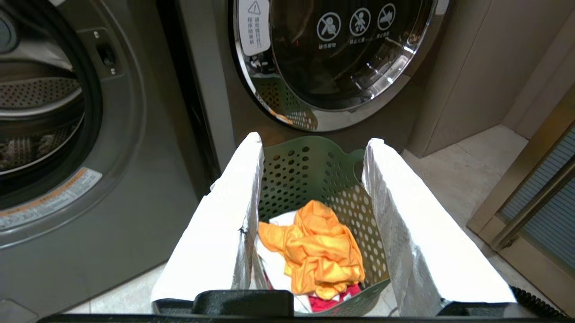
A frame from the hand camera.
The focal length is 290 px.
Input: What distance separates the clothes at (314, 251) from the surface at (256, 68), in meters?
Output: 0.400 meters
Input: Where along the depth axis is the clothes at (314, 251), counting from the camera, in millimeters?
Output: 641 millimeters
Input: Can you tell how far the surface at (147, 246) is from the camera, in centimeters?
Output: 72.0 centimeters
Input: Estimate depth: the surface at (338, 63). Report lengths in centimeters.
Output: 63.6 centimeters
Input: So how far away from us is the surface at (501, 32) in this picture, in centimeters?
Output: 83.2 centimeters
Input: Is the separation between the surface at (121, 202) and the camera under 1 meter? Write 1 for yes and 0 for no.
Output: 1
